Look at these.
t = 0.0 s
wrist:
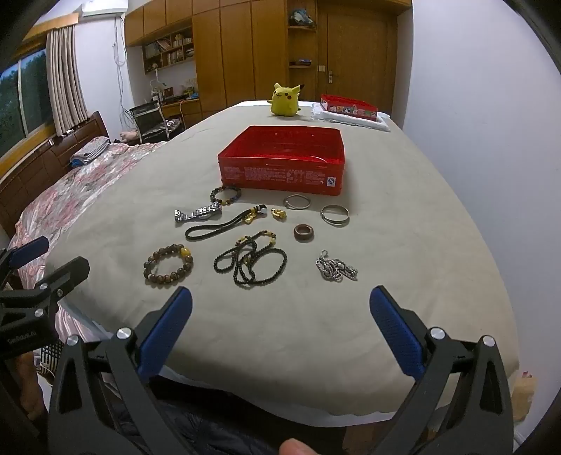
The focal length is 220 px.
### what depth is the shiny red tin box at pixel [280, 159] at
Roughly 37.3 cm.

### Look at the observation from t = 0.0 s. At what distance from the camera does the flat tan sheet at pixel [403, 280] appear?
Roughly 25.3 cm.

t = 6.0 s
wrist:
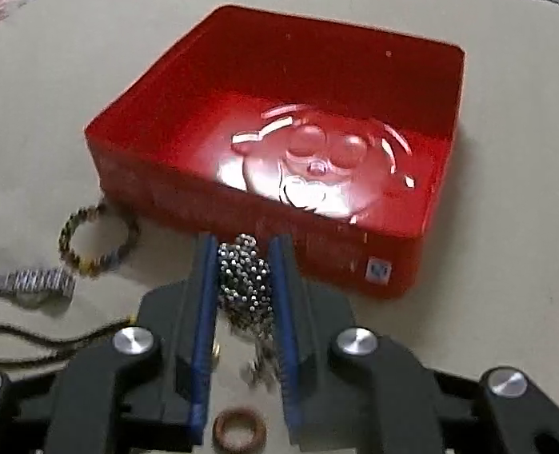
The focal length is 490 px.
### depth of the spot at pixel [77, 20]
Roughly 58.8 cm.

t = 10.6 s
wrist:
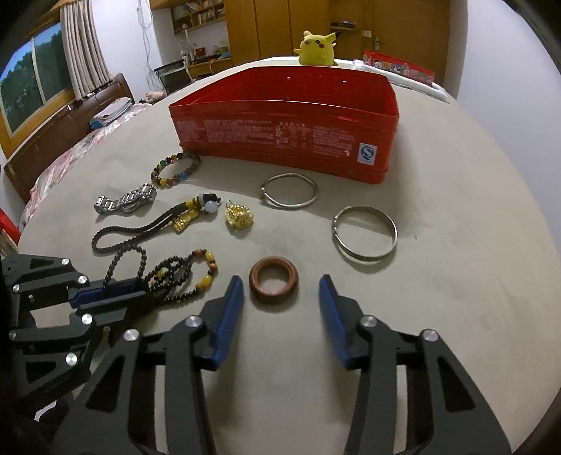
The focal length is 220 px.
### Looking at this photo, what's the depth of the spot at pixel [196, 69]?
Roughly 199.6 cm.

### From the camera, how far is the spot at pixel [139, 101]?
Roughly 197.9 cm.

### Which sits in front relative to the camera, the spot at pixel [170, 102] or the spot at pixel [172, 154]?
The spot at pixel [172, 154].

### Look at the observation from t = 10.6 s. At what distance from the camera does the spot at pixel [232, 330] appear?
Roughly 8.7 cm.

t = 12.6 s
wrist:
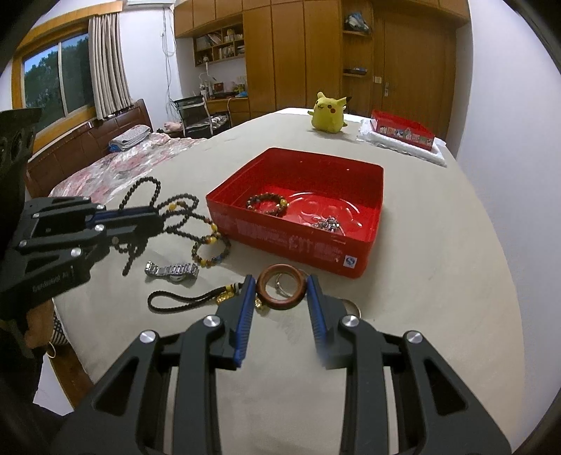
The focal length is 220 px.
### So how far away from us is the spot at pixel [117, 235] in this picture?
Roughly 10.8 cm.

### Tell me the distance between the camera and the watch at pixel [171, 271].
Roughly 27.8 cm.

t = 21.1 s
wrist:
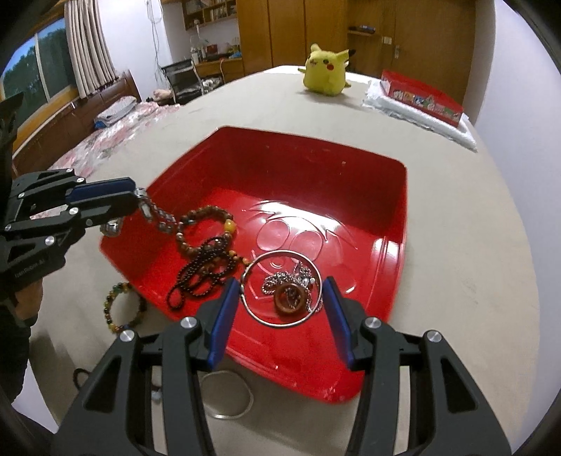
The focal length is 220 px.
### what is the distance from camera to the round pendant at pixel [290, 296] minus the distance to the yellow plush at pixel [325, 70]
Roughly -27.6 cm.

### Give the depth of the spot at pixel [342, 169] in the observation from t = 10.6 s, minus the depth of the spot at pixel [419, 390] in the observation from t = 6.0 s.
11.0 cm.

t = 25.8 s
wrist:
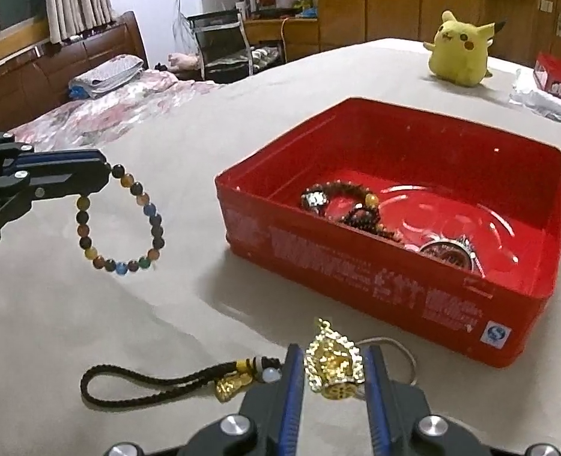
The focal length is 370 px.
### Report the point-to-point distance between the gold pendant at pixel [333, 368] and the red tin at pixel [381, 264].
Roughly 11.1 cm.

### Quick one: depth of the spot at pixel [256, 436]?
Roughly 7.4 cm.

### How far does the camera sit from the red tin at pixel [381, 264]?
Roughly 21.2 cm.

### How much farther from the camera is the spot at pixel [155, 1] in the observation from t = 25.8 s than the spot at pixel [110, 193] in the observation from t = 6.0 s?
212.9 cm.

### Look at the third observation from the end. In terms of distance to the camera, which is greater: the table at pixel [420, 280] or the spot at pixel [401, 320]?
The table at pixel [420, 280].

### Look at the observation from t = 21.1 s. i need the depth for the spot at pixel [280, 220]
Roughly 24.7 cm.

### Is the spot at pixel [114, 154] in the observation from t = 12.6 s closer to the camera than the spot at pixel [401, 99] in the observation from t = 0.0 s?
Yes.

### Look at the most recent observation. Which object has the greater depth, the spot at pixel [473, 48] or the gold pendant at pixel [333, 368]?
The spot at pixel [473, 48].

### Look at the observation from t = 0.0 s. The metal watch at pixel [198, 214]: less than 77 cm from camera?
Yes.

